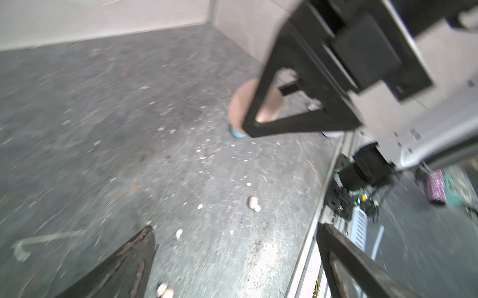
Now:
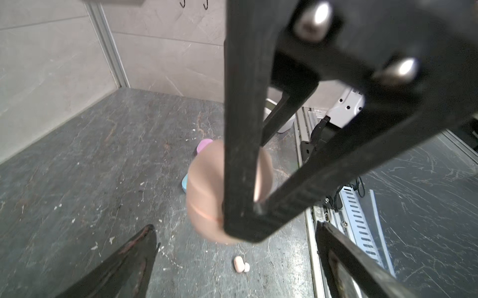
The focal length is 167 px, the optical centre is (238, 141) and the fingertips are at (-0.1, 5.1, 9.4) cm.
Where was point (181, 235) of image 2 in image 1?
[219, 158]
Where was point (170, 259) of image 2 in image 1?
[206, 168]
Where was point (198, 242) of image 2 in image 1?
[228, 170]
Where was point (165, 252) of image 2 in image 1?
[205, 162]
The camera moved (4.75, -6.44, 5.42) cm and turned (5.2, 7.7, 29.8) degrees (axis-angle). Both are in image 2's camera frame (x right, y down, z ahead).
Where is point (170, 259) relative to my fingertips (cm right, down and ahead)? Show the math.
Match in image 1: (206, 168)
Lens distortion: small, but non-square pixels can throw off triangulation
Depth by eye ≈ 28.1 cm
Right of the camera ≈ -11.6 cm
Down from the camera ≈ 18.7 cm
From the fingertips = (right, down, depth) - fingertips = (-11.6, 18.7, 28.1) - (-0.1, 5.1, 9.4) = (-11.5, 13.6, 18.7) cm
Between the fingers? no
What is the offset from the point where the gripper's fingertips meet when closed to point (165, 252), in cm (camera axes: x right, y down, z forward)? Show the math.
Match in image 1: (205, 162)
Lens distortion: small, but non-square pixels can throw off triangulation
Depth by eye ≈ 28.7 cm
Right of the camera ≈ -12.6 cm
Down from the camera ≈ 18.0 cm
From the fingertips = (right, down, depth) - fingertips = (-12.6, 18.0, 28.7) - (-0.1, 5.1, 9.4) = (-12.5, 12.9, 19.3) cm
Between the fingers? no
